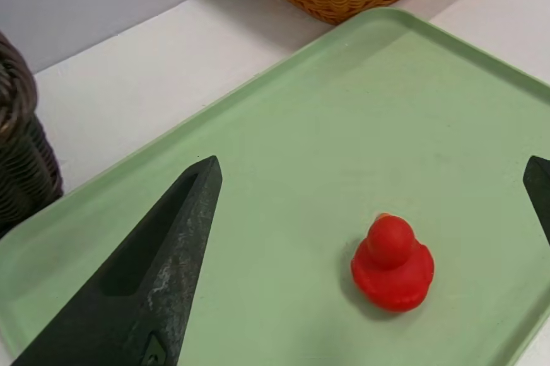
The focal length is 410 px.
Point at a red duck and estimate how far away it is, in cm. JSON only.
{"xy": [392, 264], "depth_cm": 21.7}
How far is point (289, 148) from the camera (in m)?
0.300
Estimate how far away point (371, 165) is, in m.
0.290
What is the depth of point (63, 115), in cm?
33.2
